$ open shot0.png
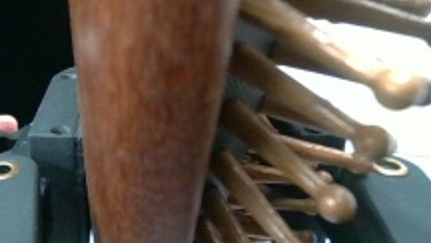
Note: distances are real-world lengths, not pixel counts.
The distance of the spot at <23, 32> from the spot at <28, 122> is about 27.0 centimeters.
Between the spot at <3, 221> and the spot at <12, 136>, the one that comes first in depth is the spot at <3, 221>.
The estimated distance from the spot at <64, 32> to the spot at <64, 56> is 7.2 centimeters.
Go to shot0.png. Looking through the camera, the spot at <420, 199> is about 7.7 centimeters away.
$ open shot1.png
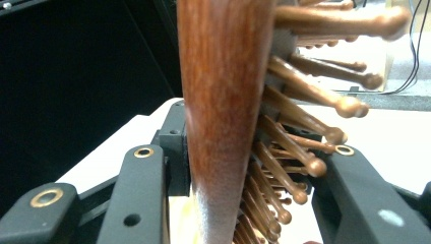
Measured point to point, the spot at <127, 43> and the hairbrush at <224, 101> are 125.5 centimeters apart.
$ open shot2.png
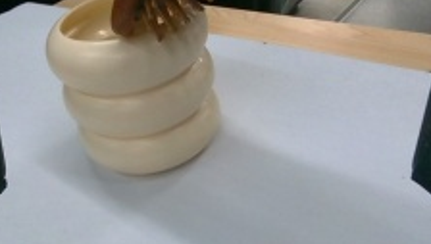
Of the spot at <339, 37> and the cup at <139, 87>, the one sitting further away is the spot at <339, 37>.
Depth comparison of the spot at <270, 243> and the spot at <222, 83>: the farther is the spot at <222, 83>.
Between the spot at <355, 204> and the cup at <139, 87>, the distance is 13.8 centimeters.
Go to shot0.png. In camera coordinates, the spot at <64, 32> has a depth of 121.6 centimeters.
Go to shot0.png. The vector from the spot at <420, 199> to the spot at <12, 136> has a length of 22.1 centimeters.
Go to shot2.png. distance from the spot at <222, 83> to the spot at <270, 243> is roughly 16.4 centimeters
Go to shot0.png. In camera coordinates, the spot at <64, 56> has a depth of 123.9 centimeters.
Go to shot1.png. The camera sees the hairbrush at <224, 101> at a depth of 5.0 centimeters.
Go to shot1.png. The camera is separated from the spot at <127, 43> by 114.8 centimeters.
